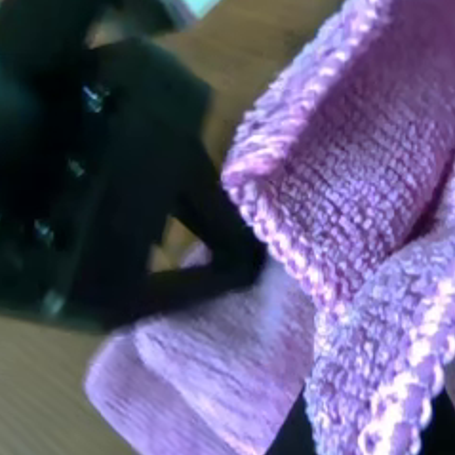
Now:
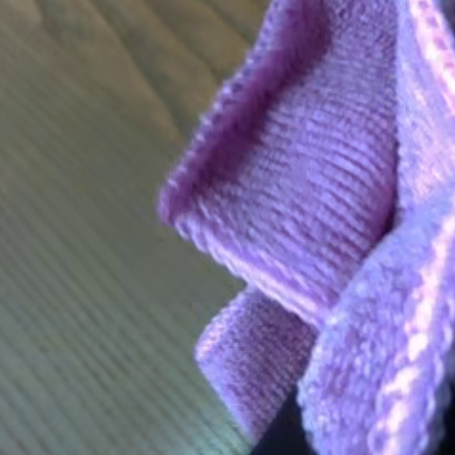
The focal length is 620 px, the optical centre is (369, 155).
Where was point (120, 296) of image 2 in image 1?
[28, 346]
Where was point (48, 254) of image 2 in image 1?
out of view
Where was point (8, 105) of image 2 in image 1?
out of view
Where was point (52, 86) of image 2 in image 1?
out of view
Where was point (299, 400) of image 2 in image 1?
on the gripper
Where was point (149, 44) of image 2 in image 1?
hidden
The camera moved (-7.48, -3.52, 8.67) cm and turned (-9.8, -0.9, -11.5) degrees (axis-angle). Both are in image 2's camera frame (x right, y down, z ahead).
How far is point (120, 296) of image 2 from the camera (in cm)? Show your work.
In image 1: (28, 346)
Lens distortion: small
Without the rotation = (28, 346) rotated by (9.8, 0.9, 11.5) degrees = (30, 167)
Shift in y = 167 - 296 = -129 px
Pixels from centre = 167 - 155 = 12 px
Depth = (focal length * move down - pixels from centre * move ahead) / shift = (620 * (-3.52) - 12 * 8.67) / (-129) = (-2182.4 - 104.04) / (-129) = -2286.44 / (-129) = 17.7 cm
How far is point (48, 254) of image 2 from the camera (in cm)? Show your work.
In image 1: out of view, so can't triangulate
Depth by eye: about 18.7 cm
